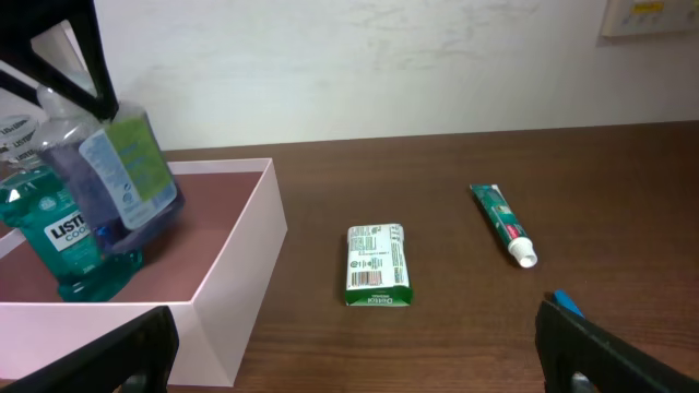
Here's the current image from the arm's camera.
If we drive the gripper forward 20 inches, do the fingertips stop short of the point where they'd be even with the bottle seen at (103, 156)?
Nope
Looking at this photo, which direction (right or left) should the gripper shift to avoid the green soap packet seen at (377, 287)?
Left
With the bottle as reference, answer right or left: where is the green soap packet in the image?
Right
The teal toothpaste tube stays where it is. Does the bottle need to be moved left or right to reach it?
Right
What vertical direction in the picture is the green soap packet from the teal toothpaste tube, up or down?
Down
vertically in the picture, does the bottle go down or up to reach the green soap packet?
Down
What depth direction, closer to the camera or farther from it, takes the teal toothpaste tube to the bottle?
Closer
